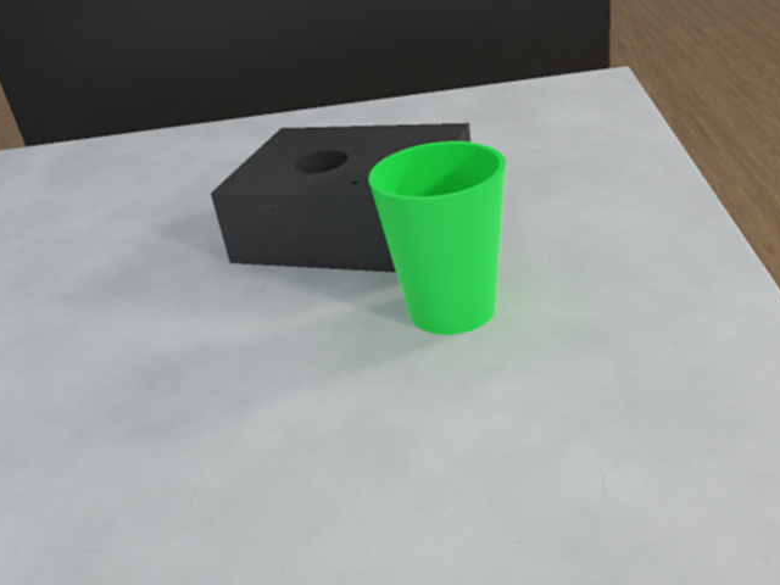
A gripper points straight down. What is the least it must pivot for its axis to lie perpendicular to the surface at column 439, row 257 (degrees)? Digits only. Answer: 83
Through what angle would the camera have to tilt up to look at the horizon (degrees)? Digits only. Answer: 32
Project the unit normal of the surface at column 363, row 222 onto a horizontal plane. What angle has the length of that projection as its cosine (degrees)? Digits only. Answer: 0
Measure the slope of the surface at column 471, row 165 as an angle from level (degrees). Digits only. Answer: 83
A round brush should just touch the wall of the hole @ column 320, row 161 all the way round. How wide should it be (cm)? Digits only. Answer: 3.5
